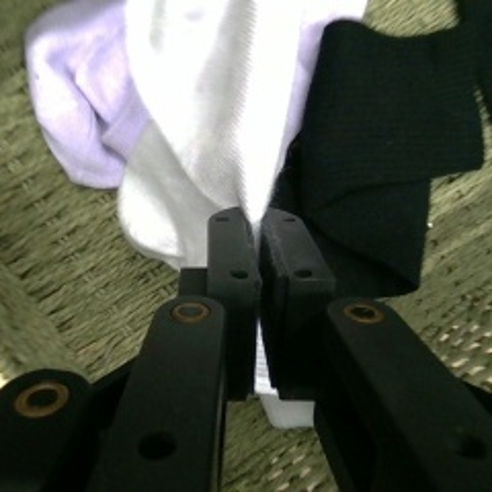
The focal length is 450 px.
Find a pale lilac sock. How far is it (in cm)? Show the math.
Location: (78, 97)
Opposite edges: (34, 106), (134, 86)
Size in the image = √((134 - 34)² + (106 - 86)²) = 102 px
Real size ≈ 4.2 cm
Depth = focal length × real size / size in the image = 450 × 4.2 / 102 = 18.5 cm
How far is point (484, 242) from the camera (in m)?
0.235
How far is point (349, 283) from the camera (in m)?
0.211
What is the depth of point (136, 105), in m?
0.186
